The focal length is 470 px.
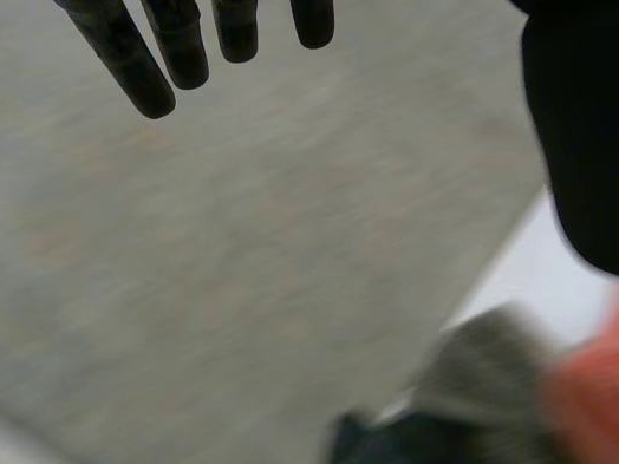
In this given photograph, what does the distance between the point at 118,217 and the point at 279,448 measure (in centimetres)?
31.3

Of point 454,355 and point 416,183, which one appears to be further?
point 416,183

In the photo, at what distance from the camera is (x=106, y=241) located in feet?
1.62

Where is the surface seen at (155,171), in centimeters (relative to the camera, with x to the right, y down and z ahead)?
(-16.3, -6.4, 49.7)

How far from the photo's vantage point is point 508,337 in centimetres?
28.1

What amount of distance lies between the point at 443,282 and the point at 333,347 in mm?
153

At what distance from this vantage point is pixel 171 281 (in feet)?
1.66

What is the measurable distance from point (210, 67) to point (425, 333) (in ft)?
1.28

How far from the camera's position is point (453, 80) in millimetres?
545

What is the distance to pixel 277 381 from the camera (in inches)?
20.81

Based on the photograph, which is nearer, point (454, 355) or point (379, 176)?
point (454, 355)

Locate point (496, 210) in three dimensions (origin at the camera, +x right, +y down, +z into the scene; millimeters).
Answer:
(231, -26, 562)

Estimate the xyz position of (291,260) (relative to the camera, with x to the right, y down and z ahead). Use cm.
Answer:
(-2.0, 3.2, 52.4)

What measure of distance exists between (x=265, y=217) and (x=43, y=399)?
0.30m

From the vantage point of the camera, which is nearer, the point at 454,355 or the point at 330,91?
the point at 454,355

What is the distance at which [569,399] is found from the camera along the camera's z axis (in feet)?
0.85

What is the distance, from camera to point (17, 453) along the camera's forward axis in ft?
1.58

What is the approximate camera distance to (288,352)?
0.53m

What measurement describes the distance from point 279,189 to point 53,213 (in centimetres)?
23.4

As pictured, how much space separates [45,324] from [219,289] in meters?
0.18

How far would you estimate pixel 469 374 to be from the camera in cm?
27.8
